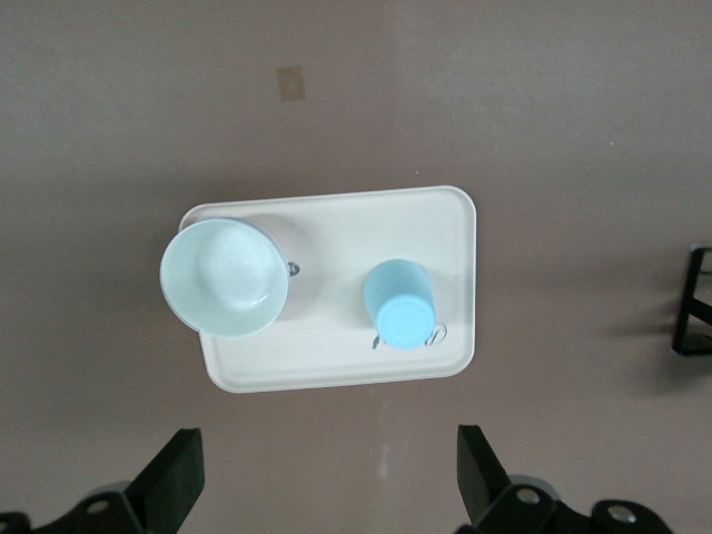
Taking depth into account, the spot at <481, 342> and the spot at <512, 308> are five centimetres apart.
The image puts the spot at <481, 342> at a depth of fifty centimetres.
By my estimate, the spot at <296, 501> is fifty-seven centimetres from the camera.
The spot at <157, 275> appears at a camera distance of forty-six centimetres.
The range from the camera to the spot at <512, 308> is forty-nine centimetres.
From the lens, the spot at <172, 307> is about forty-one centimetres away.
